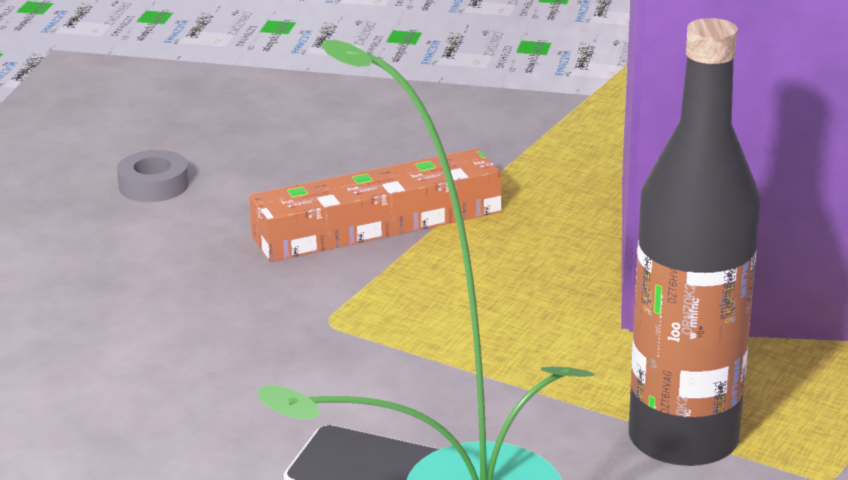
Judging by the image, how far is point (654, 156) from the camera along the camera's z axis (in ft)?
4.401

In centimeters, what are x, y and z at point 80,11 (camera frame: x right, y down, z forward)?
(-65.5, -43.6, 361.3)

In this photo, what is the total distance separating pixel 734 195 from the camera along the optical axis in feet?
3.871

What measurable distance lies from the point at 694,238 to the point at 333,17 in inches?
96.52

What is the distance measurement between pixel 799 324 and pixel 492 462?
382 mm

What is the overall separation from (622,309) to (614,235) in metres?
0.143

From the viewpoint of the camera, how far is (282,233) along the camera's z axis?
1501 millimetres

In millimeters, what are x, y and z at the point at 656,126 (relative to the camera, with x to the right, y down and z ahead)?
(163, -80, 1330)

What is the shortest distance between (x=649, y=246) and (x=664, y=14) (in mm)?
177

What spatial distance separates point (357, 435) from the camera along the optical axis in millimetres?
1290

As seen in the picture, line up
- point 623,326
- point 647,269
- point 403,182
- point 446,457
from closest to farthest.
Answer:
1. point 446,457
2. point 647,269
3. point 623,326
4. point 403,182

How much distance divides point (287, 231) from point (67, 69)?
439 mm

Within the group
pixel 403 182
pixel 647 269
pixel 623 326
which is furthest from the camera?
pixel 403 182

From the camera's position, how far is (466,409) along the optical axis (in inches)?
52.36

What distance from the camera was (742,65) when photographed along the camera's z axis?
1.301m

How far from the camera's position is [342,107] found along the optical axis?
1.757 meters

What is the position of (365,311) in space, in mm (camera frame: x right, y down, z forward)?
(-45, 54, 1444)

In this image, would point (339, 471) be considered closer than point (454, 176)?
Yes

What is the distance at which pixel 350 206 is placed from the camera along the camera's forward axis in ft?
4.971

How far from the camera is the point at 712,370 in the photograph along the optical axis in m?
1.233

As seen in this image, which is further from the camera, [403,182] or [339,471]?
[403,182]

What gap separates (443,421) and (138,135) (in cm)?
52.6
